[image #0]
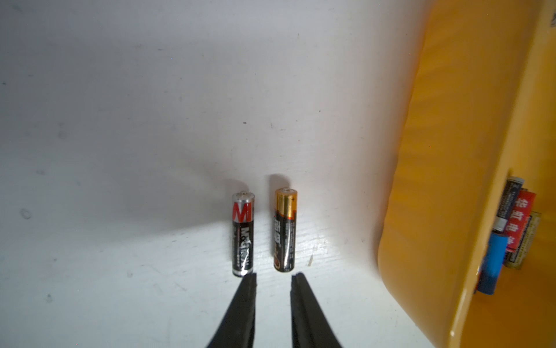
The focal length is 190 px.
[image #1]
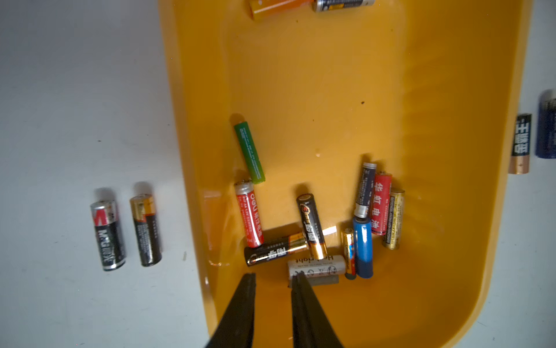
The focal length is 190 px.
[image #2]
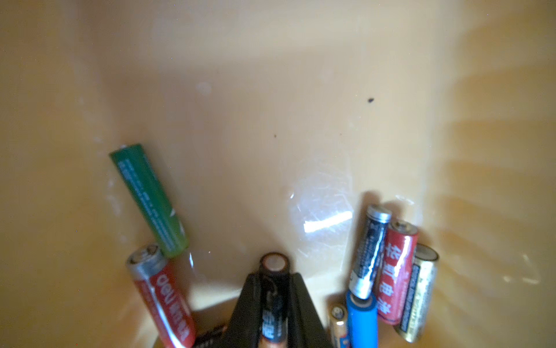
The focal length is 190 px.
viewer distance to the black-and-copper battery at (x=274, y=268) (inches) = 3.3
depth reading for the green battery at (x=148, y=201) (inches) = 2.9
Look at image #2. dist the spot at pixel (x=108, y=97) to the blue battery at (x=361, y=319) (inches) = 5.5
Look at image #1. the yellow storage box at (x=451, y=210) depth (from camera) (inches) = 5.2
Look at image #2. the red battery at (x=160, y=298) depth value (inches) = 3.2
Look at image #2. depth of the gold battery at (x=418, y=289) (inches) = 3.6
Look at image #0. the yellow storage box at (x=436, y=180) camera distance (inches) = 4.0
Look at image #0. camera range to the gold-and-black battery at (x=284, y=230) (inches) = 4.7
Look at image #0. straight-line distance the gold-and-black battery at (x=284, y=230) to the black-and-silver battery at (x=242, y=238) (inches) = 1.0
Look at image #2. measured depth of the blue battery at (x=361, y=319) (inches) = 3.7
